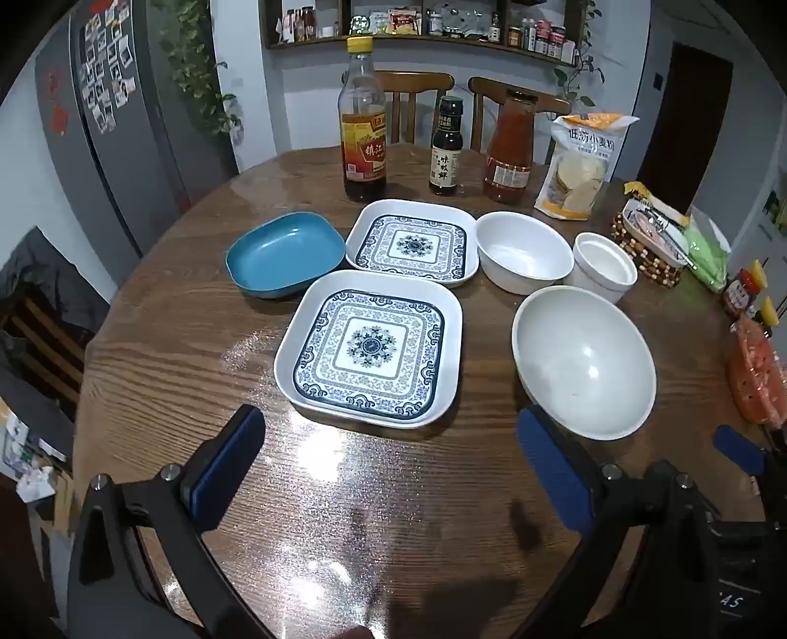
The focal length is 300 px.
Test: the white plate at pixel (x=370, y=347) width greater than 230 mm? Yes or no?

no

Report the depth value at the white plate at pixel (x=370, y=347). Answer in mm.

Its depth is about 264 mm.

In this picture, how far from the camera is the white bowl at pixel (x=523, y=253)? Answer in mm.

The camera is 341 mm from the white bowl at pixel (x=523, y=253).

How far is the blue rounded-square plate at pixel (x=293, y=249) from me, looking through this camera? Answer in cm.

Looks like 35 cm.

